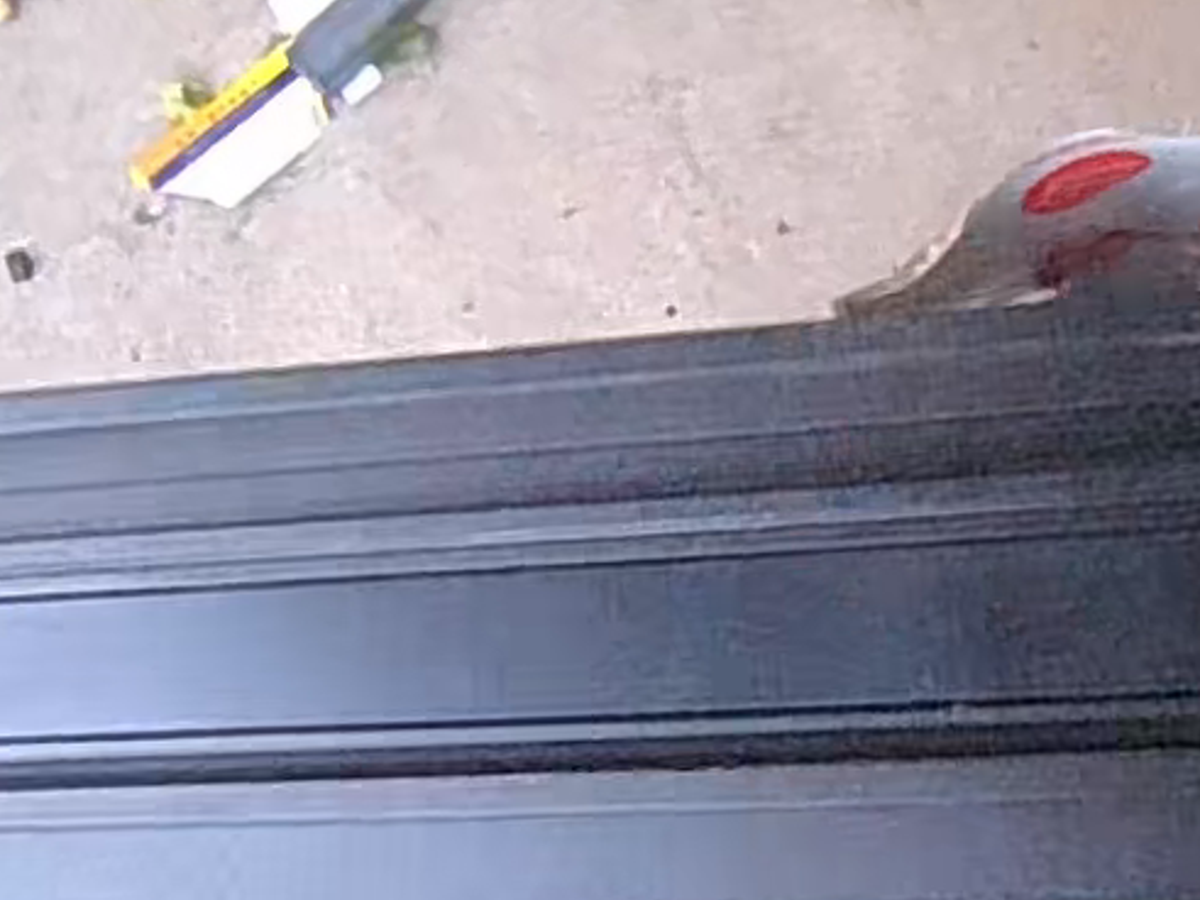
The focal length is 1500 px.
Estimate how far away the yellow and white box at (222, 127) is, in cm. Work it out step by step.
Edges: (150, 197), (307, 75)
Physical size ≈ 20.0 cm
Size in pixels = √((307 − 150)² + (197 − 75)²) = 199 px
Distance = focal length × physical size ÷ size in pixels = 1500 × 20.0 ÷ 199 = 150.8 cm
